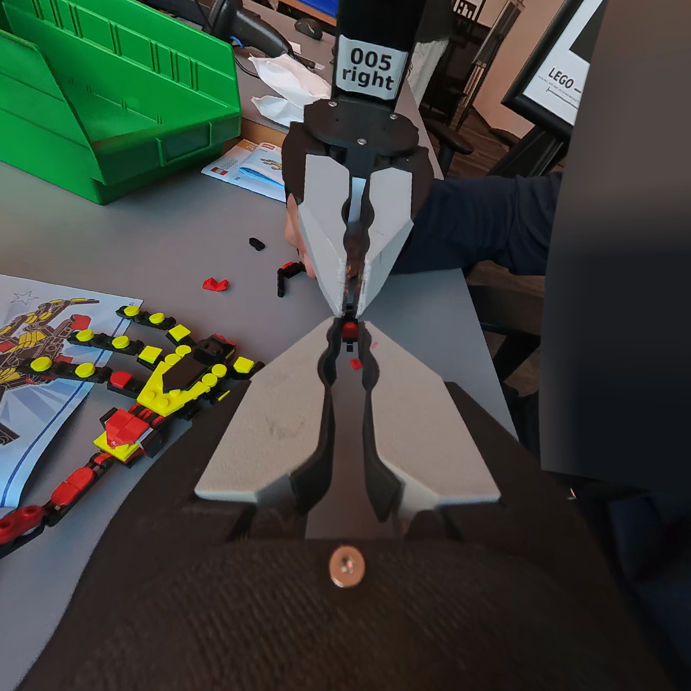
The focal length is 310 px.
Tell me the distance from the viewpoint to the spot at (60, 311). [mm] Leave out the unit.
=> 195
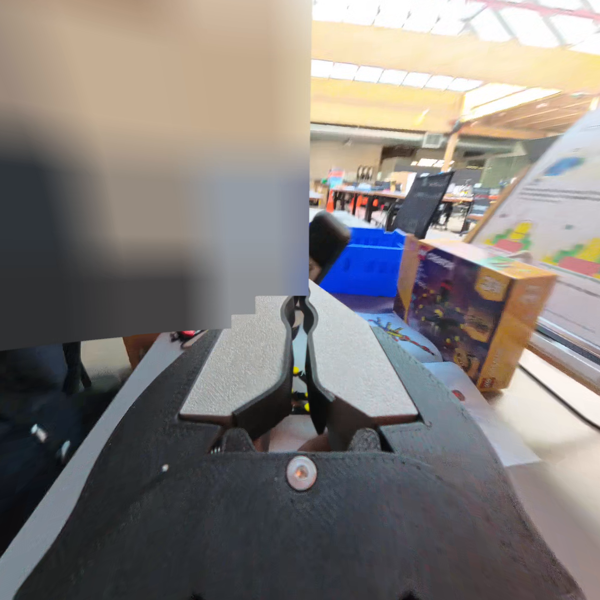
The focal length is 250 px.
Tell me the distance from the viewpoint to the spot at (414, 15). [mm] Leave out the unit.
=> 4134
